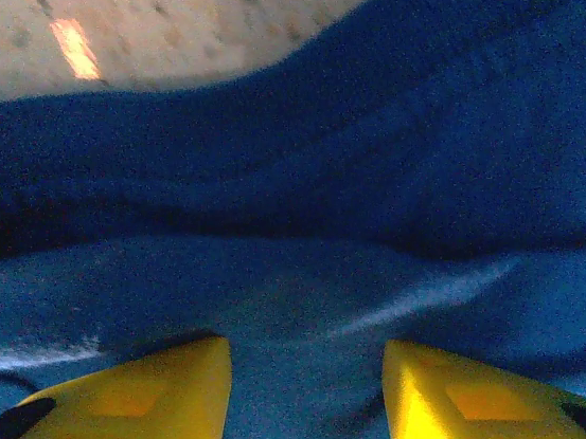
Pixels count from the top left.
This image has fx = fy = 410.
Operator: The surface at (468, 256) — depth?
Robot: The surface at (468, 256) has a depth from the camera of 83 mm.
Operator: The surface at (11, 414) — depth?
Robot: The surface at (11, 414) has a depth from the camera of 62 mm.
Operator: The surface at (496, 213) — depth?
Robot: The surface at (496, 213) has a depth from the camera of 79 mm.
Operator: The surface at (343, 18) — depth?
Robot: The surface at (343, 18) has a depth from the camera of 67 mm.
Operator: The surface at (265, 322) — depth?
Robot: The surface at (265, 322) has a depth from the camera of 86 mm.
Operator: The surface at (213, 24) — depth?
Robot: The surface at (213, 24) has a depth from the camera of 68 mm.
